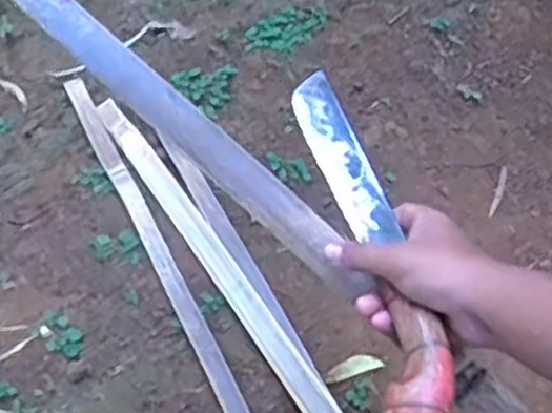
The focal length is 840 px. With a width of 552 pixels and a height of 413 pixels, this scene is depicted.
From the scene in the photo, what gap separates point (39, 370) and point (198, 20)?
1.927 ft

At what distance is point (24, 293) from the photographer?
0.968m

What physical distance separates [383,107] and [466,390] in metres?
0.600

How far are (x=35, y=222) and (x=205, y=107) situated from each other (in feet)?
0.914

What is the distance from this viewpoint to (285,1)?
1286 millimetres

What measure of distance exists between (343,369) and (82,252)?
0.337 metres

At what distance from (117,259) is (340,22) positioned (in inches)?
20.11

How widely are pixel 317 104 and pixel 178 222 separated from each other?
1.101ft

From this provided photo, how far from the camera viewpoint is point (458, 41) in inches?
48.34

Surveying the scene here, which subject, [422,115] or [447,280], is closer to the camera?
[447,280]

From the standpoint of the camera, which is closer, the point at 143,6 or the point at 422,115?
the point at 422,115

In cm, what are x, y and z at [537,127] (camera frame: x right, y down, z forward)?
(36.0, -10.8, 112.9)

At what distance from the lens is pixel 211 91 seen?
1170mm

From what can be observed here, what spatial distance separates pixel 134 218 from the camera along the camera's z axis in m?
1.028

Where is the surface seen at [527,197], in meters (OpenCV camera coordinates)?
(0.323, -0.012, 1.061)

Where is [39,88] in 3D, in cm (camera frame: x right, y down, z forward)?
(-32.5, -16.2, 116.2)

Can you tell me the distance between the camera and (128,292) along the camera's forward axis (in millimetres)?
972

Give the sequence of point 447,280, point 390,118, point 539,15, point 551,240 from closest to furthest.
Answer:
point 447,280 → point 551,240 → point 390,118 → point 539,15

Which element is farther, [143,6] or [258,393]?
[143,6]

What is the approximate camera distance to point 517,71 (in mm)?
1191

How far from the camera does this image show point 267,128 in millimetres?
1118

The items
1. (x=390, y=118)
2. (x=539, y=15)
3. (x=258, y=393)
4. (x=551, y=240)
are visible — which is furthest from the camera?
(x=539, y=15)

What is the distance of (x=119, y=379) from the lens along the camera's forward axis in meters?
0.919
